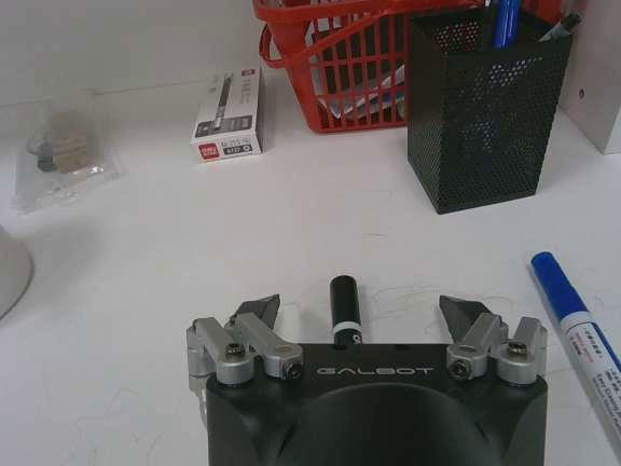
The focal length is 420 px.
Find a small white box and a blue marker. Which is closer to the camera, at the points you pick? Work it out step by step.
Small white box: at (228, 112), depth ~ 39.3 cm
Blue marker: at (604, 358), depth ~ 19.0 cm
Compare the depths: 19.0 < 39.3
Closer: blue marker
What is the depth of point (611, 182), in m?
0.297
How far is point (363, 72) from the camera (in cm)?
33.5
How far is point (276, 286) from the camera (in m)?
0.261
